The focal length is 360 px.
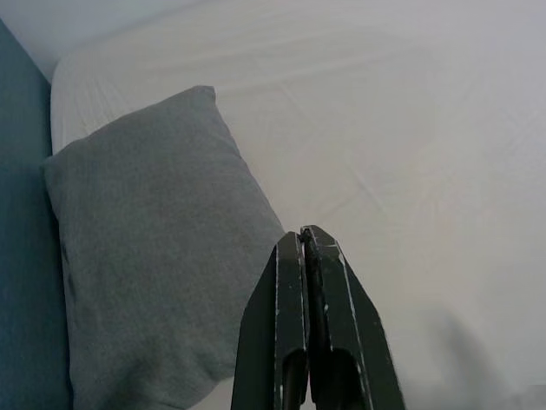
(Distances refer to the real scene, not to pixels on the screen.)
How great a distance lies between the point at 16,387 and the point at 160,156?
0.249m

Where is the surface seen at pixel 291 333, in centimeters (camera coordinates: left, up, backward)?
(-0.3, -2.4, -6.7)

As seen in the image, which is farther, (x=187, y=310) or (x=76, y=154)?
(x=76, y=154)

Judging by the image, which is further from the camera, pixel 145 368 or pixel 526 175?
pixel 526 175

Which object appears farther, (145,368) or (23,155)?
(23,155)

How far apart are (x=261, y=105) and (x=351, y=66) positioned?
0.175m

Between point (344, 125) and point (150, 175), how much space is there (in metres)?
0.294

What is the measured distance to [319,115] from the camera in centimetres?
54.7

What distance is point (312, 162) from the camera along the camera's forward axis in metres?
0.496

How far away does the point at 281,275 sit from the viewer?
0.080m

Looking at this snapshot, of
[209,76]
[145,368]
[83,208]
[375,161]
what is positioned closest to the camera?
[145,368]

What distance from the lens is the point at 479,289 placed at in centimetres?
36.4

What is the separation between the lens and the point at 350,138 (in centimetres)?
51.0

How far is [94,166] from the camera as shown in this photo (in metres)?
0.414

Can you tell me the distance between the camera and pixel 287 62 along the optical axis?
643 millimetres

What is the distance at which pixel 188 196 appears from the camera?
35.4cm

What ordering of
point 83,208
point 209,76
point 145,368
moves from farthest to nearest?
point 209,76 → point 83,208 → point 145,368

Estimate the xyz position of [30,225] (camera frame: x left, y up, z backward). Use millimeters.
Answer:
(283, -24, -412)

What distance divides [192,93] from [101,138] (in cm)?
13.3

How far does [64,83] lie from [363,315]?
80.9 cm

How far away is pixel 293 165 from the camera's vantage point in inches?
19.59

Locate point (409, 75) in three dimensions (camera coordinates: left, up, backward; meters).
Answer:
(-0.224, 0.213, -0.572)

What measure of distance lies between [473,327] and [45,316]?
17.51 inches
